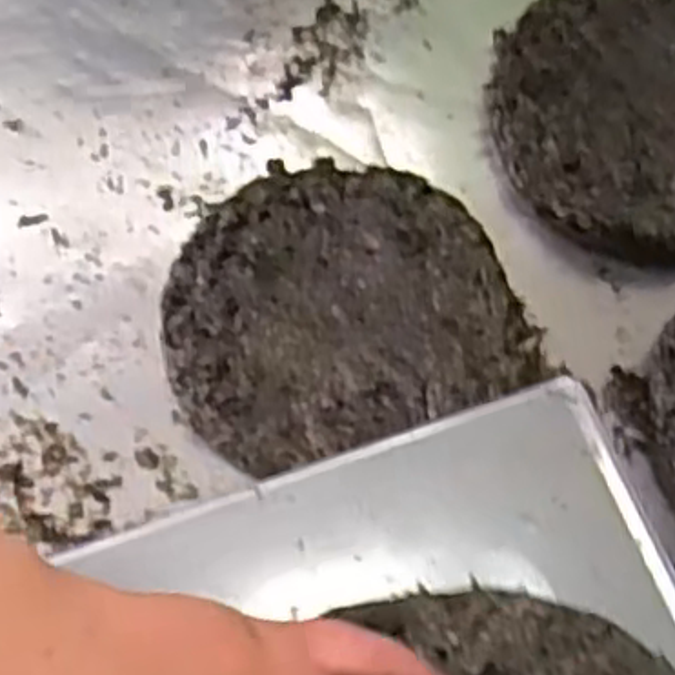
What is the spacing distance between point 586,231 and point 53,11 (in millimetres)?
391

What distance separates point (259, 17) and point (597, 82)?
22.6 centimetres

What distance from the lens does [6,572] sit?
0.290 meters

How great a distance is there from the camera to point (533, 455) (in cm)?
40.8

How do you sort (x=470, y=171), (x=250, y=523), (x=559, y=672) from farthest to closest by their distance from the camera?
(x=470, y=171) → (x=250, y=523) → (x=559, y=672)

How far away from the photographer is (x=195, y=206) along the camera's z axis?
26.43 inches

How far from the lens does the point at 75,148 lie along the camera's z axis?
27.11 inches

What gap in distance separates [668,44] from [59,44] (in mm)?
397

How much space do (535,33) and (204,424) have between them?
32.1 centimetres

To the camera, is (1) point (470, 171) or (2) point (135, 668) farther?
(1) point (470, 171)

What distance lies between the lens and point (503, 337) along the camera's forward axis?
626 millimetres

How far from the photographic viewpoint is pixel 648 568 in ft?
1.268

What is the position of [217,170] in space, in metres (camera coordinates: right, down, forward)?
(-0.074, -0.103, 0.683)

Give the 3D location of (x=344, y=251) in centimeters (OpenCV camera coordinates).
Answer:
(0.4, -4.9, 63.9)

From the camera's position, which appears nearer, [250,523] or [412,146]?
[250,523]

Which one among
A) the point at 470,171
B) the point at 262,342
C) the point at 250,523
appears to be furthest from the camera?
the point at 470,171

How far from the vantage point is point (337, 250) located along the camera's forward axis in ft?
2.099

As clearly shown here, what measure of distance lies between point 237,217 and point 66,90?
158mm

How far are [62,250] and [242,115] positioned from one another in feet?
0.465

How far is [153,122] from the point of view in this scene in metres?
0.696

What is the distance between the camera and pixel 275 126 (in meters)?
0.699

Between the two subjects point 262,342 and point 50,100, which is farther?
point 50,100

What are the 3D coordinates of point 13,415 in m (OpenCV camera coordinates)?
(-0.178, 0.043, 0.613)
